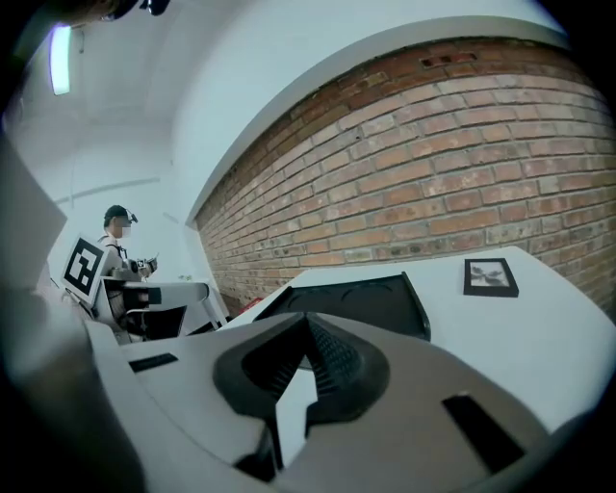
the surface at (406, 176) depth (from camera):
14.2in.
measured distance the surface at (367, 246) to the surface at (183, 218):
78.2in.
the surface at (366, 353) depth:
2.2in.
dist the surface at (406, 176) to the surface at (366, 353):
18.7in.
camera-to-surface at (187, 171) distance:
40.4in.
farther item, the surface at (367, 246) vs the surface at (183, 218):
The surface at (183, 218).
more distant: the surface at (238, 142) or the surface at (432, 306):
The surface at (238, 142).
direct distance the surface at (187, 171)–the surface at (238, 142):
36.7in.
